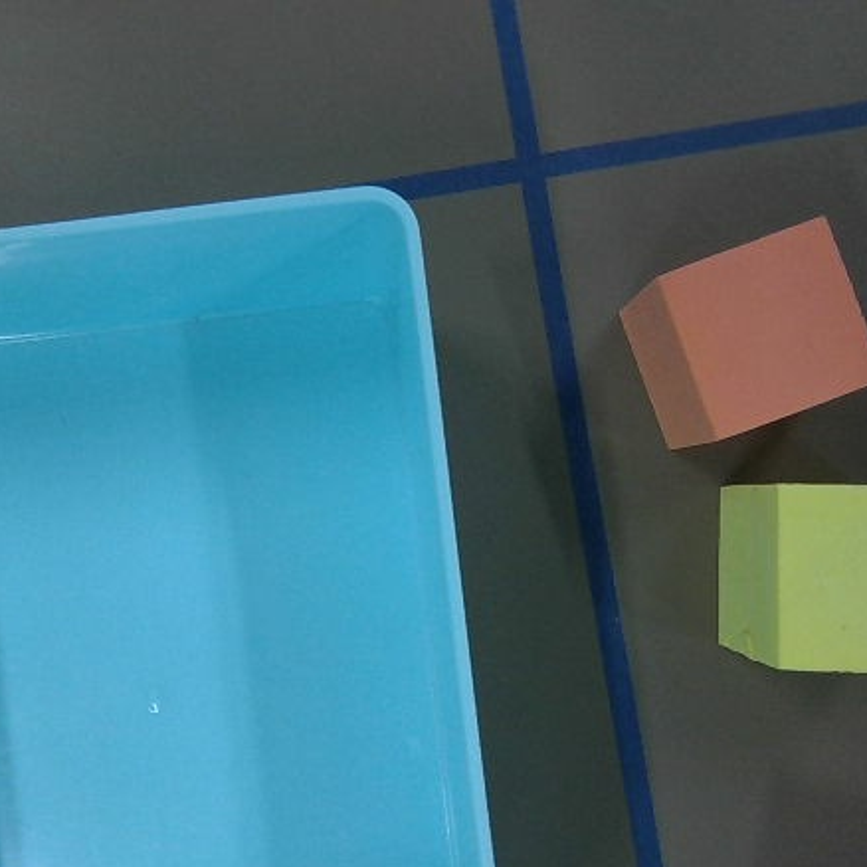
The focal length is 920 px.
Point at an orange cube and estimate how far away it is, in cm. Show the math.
Position in the image: (747, 337)
Edges: (641, 375), (855, 297)
Span in pixels = sqrt((855 - 641)^2 + (375 - 297)^2) = 228 px
True span: about 8.0 cm
Depth = focal length * true span / span in pixels = 920 * 8.0 / 228 = 32.3 cm
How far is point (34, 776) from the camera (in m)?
0.37
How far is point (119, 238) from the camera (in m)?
0.28
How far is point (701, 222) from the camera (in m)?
0.38
